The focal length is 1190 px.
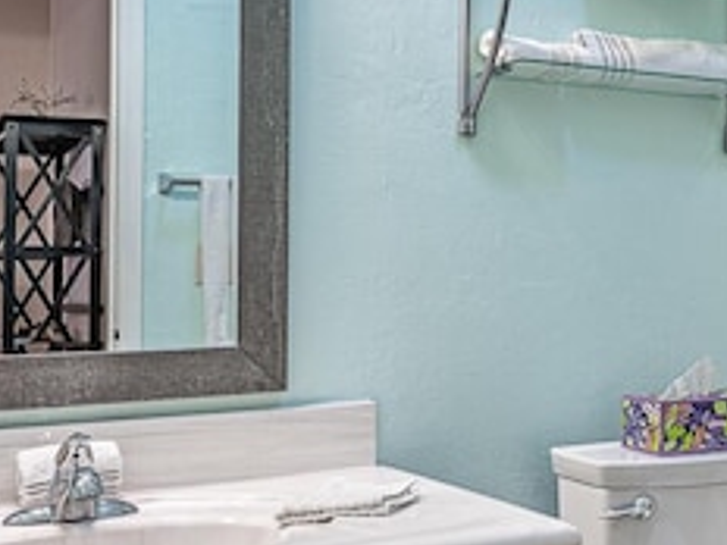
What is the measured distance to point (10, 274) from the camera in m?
1.77

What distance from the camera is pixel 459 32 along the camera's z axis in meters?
2.00

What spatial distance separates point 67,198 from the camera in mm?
1804

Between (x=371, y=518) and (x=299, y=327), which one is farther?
(x=299, y=327)

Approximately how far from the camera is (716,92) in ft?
7.23

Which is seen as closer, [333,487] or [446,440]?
[333,487]

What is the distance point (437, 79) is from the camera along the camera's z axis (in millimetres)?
2001

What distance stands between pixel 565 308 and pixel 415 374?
0.32 m

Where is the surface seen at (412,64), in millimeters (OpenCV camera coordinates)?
(84, -344, 1987)

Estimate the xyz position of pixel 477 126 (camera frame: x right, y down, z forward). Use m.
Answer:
(0.20, -0.25, 2.03)

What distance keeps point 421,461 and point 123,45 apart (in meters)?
0.80

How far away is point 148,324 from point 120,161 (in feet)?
0.79

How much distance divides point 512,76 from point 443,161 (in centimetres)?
20

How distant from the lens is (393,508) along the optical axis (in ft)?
5.21

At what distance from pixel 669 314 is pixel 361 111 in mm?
718

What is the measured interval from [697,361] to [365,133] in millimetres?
767

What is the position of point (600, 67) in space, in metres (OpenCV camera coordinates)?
(0.41, -0.35, 2.01)

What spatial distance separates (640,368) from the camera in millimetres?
2186

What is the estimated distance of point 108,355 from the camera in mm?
1808

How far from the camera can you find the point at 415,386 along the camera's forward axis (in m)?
1.99
